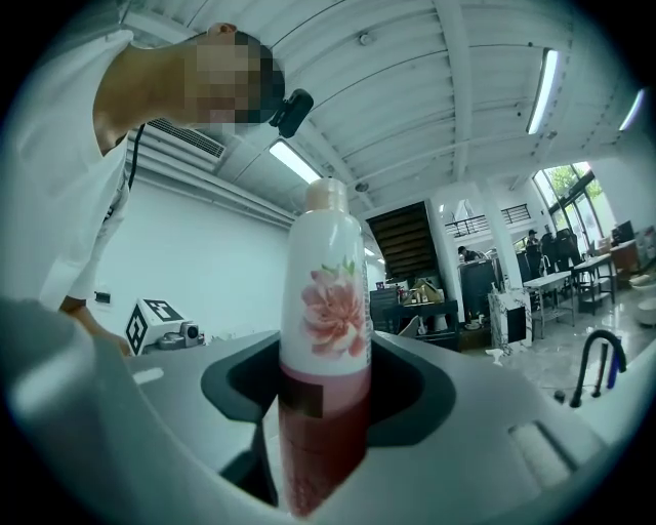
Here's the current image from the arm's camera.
What's the depth of pixel (381,300) in this frame?
A. 270 centimetres B. 559 centimetres C. 130 centimetres D. 63 centimetres
A
What's the depth of pixel (418,187) in this frame?
A. 148 centimetres B. 85 centimetres C. 449 centimetres D. 258 centimetres
D
What's the depth of pixel (404,188) in this frame?
A. 81 centimetres B. 119 centimetres C. 261 centimetres D. 177 centimetres
C
What's the depth of pixel (194,300) in this frame?
A. 281 centimetres B. 153 centimetres
B
What's the depth of pixel (277,246) in this frame?
A. 544 centimetres B. 1026 centimetres C. 153 centimetres D. 289 centimetres
D
What's the depth of pixel (375,183) in this frame?
A. 528 centimetres B. 247 centimetres C. 54 centimetres D. 116 centimetres
B
What depth does the camera see pixel (408,195) at?
A. 196 centimetres B. 283 centimetres
B
